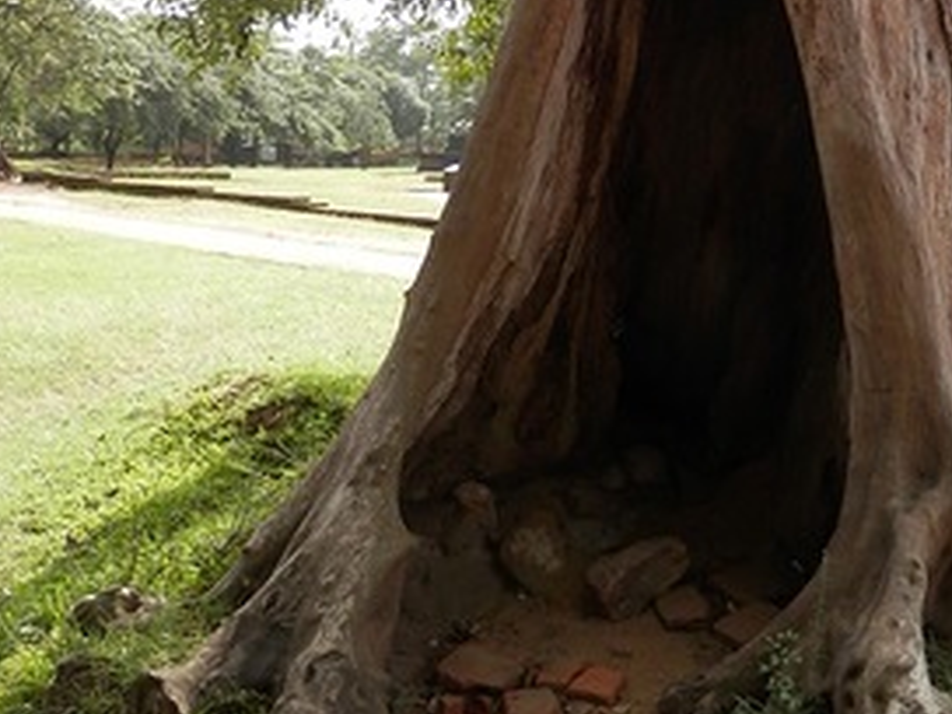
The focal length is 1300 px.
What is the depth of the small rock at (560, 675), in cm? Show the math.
Edges: (533, 671), (581, 671)
True span ≈ 15.0 cm
Apparent span = 581 - 533 = 48 px
Distance = focal length × true span / apparent span = 1300 × 15.0 / 48 = 406.2 cm
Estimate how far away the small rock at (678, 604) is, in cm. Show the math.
Edges: (654, 607), (710, 607)
True span ≈ 19.4 cm
Apparent span = 710 - 654 = 56 px
Distance = focal length × true span / apparent span = 1300 × 19.4 / 56 = 450.4 cm
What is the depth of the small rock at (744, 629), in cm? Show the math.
Edges: (728, 648), (772, 605)
True span ≈ 20.7 cm
Apparent span = √((772 - 728)² + (648 - 605)²) = 62 px
Distance = focal length × true span / apparent span = 1300 × 20.7 / 62 = 434.0 cm
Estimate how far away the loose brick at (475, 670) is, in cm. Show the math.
Edges: (441, 660), (521, 680)
True span ≈ 25.8 cm
Apparent span = √((521 - 441)² + (680 - 660)²) = 82 px
Distance = focal length × true span / apparent span = 1300 × 25.8 / 82 = 409.0 cm
